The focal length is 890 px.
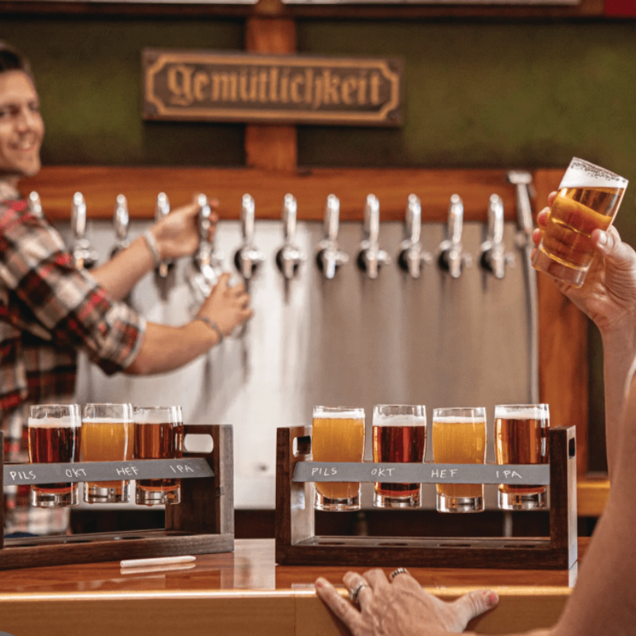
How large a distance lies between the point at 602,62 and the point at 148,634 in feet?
8.65

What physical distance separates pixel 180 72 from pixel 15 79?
603mm

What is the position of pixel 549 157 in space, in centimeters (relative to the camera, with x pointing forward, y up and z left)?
(312, 56, -81)

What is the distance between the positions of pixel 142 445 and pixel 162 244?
50.5 inches

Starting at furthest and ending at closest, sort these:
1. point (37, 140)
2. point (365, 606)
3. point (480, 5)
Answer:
point (480, 5), point (37, 140), point (365, 606)

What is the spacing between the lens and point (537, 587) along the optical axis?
1304mm

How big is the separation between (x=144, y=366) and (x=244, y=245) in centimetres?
51

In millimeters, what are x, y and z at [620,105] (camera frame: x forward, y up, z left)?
(3143, 752, -1070)

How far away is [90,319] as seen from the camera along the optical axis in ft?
7.67

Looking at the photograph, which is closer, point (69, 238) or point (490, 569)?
point (490, 569)

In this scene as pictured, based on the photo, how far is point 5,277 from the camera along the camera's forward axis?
2301 millimetres

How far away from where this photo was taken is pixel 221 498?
1648mm

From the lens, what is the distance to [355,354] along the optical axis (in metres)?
2.90

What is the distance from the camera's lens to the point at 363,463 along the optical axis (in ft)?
4.94

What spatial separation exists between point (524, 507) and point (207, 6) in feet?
7.27

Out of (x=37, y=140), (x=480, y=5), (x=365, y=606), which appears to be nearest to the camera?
(x=365, y=606)

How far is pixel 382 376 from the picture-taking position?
290 cm

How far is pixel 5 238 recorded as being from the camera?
2287 mm

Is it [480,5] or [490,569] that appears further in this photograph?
[480,5]

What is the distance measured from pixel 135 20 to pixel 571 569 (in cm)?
242

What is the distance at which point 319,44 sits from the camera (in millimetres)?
3115

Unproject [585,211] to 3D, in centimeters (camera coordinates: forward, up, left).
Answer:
(149, 18, -45)

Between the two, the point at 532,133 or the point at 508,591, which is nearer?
the point at 508,591
